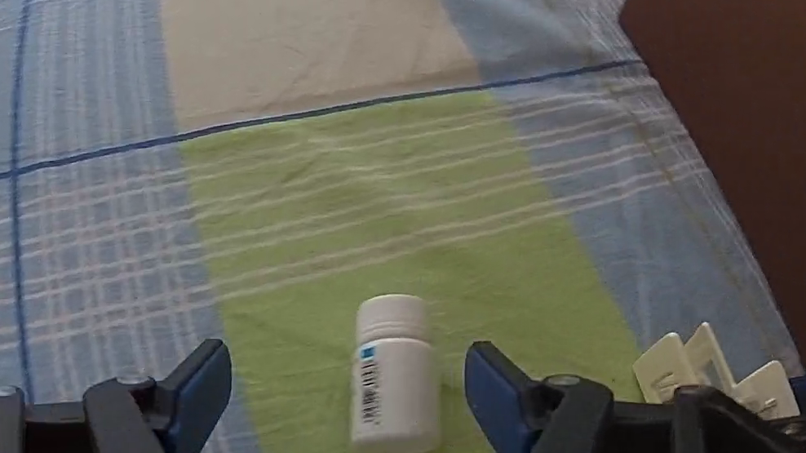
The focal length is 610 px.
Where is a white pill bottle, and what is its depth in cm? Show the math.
Position in the image: (394, 387)
Opposite edges: (352, 375), (438, 375)
Size in the image = 438 - 352 = 86 px
Actual size: about 2.6 cm
Depth = focal length * actual size / size in the image = 610 * 2.6 / 86 = 18.4 cm
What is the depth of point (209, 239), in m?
0.219
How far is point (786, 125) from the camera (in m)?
0.215
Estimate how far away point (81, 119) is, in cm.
24.1
